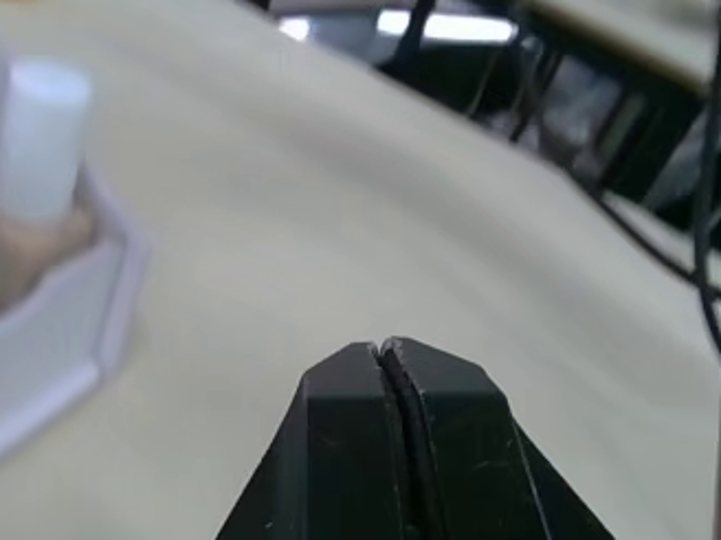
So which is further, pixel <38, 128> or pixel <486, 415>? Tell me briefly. pixel <38, 128>
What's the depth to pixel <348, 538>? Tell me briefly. Roughly 0.062 meters from the viewpoint.
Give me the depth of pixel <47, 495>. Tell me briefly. Estimated at 0.280 meters.
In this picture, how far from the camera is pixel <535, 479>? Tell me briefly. Estimated at 0.070 meters.
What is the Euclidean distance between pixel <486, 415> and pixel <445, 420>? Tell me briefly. Roughly 0.004 meters in a straight line.
